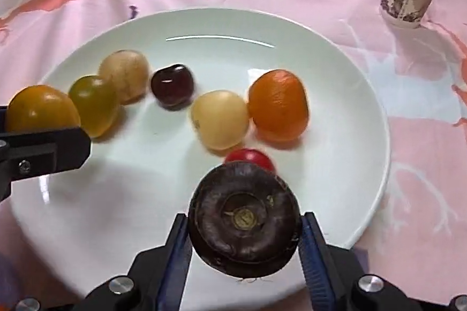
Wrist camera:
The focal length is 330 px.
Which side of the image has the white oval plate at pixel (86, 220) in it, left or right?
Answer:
left
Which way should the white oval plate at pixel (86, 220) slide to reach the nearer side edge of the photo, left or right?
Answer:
left
